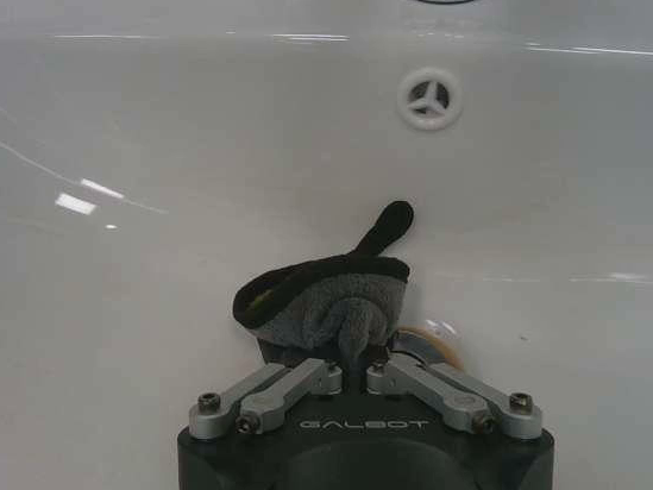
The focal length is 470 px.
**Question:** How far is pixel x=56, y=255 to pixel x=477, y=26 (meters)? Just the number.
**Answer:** 0.258

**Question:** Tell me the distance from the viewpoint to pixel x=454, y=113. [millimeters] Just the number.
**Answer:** 210

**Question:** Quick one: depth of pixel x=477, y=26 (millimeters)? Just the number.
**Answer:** 200

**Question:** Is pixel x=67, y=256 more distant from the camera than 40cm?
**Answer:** No

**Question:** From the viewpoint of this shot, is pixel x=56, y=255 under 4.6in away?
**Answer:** No

